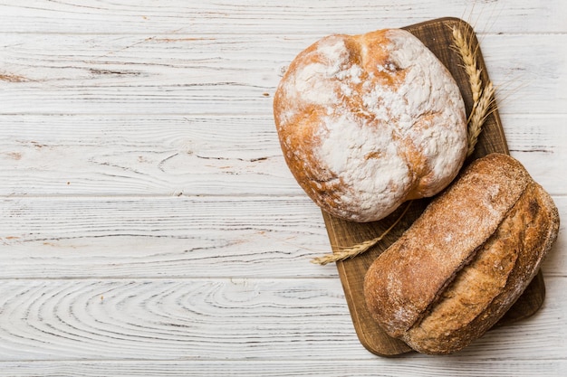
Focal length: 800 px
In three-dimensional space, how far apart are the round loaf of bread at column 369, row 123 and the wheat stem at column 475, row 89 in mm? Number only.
155
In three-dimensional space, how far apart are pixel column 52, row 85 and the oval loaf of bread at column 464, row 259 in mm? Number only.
542
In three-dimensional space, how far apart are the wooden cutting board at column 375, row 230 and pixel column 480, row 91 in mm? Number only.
203
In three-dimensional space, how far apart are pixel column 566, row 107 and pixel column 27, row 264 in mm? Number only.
696
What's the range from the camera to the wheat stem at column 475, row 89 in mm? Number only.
927
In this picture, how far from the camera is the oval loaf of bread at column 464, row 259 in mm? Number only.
850
